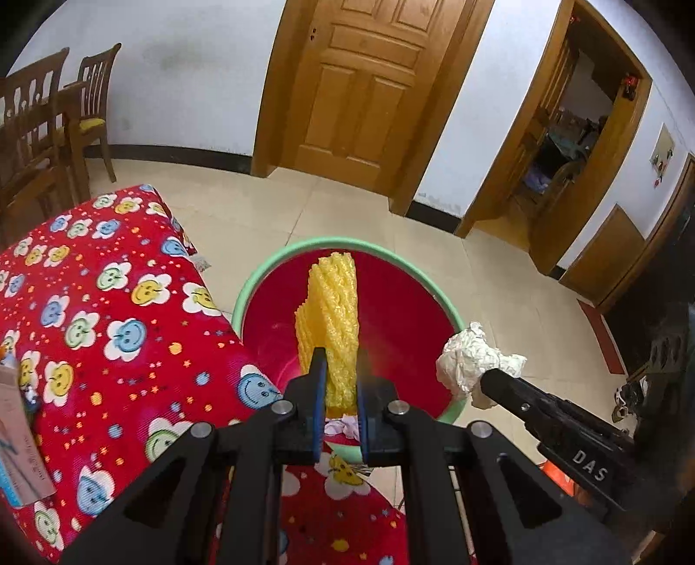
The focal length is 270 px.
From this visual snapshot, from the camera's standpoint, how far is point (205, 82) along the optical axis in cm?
104.6

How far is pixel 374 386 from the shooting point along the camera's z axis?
8.9cm

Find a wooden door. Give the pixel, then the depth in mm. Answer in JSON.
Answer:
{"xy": [361, 87], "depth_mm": 1222}

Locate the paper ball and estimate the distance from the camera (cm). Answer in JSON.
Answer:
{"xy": [469, 359], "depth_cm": 17.1}

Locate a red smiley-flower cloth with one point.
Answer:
[100,322]

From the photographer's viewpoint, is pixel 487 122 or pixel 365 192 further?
pixel 365 192

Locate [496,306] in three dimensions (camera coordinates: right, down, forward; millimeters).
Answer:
(796, 96, 1234)

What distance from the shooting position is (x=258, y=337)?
29.7 cm

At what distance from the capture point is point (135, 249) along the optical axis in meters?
0.198

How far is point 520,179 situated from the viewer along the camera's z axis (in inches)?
70.82

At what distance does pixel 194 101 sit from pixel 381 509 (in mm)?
1854

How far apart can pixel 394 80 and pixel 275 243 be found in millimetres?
1148

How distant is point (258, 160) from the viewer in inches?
55.16

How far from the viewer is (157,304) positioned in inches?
6.62

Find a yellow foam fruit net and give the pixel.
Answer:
(332,313)

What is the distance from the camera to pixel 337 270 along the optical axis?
13.7 cm

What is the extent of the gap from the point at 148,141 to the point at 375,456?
83.70 inches

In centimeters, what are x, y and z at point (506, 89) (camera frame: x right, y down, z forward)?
(85.2, -103.9, 91.2)

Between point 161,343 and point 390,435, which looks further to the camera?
point 161,343

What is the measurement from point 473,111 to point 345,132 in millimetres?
769

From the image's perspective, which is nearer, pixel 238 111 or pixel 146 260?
pixel 146 260
